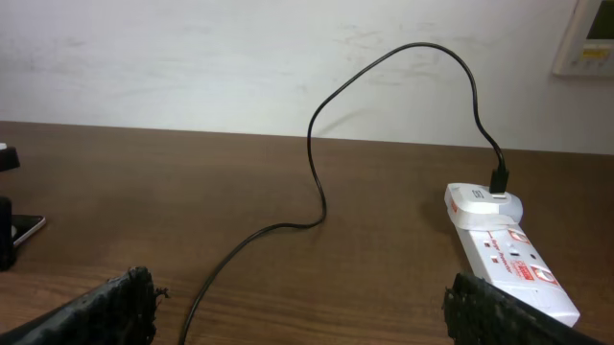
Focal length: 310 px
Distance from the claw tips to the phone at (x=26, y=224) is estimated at 44.5 centimetres.
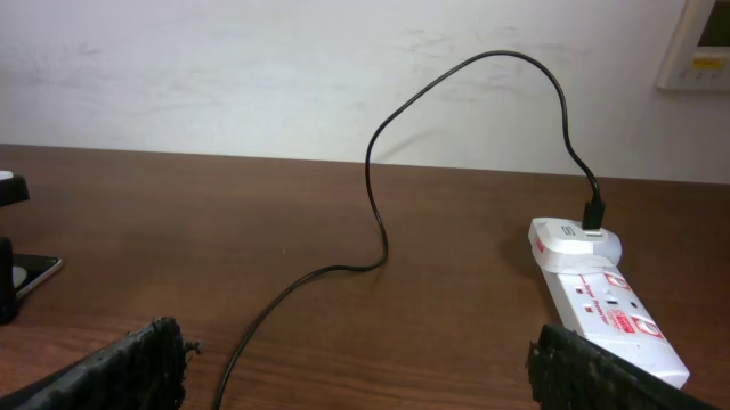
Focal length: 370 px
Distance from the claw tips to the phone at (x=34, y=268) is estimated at 44.2 centimetres.
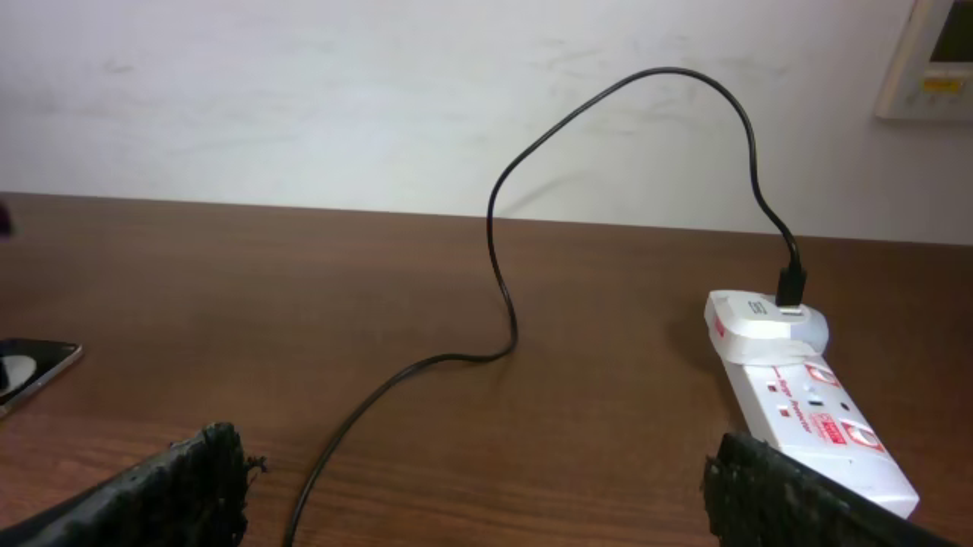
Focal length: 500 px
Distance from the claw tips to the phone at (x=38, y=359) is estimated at 44.5 centimetres.
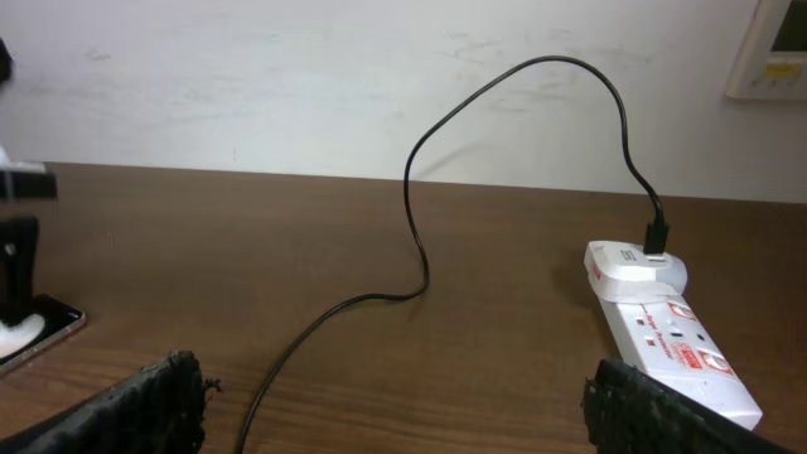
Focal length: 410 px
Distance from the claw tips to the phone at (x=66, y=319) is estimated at 39.3 centimetres.
